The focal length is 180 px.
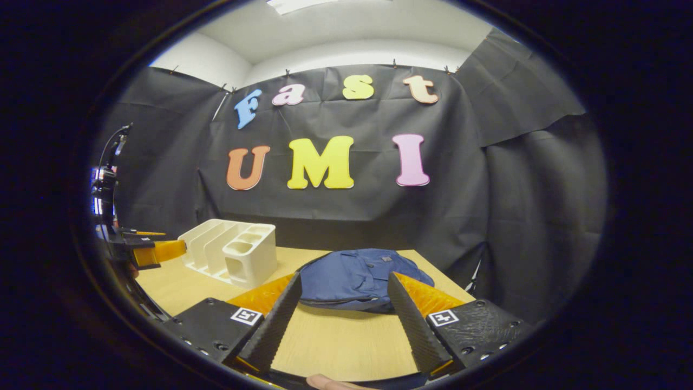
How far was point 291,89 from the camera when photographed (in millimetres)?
971

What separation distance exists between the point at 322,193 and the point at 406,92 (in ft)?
2.96

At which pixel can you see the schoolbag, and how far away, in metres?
(357, 278), 0.439 metres

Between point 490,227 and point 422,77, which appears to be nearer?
point 490,227

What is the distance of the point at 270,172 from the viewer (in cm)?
93.3

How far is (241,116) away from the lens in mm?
1005

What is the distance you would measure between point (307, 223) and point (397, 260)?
0.52m

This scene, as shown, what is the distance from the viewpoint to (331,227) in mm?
871

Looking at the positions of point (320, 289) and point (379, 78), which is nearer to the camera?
point (320, 289)

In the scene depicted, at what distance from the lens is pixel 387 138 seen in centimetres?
87.6

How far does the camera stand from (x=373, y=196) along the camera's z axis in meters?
0.86

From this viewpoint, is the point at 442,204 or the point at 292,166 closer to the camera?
the point at 442,204

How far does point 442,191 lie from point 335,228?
1.953 feet

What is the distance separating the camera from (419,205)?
82.9cm

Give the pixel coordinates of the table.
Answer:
(335, 340)

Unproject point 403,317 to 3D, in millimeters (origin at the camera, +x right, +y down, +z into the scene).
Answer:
(37, 89, 85)

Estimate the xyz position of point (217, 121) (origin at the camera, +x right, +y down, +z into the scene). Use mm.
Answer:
(-1113, -757, 1023)

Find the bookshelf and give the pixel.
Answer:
(233,251)

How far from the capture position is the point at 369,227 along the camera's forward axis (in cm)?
85.3

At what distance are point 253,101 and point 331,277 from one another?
1.45 m
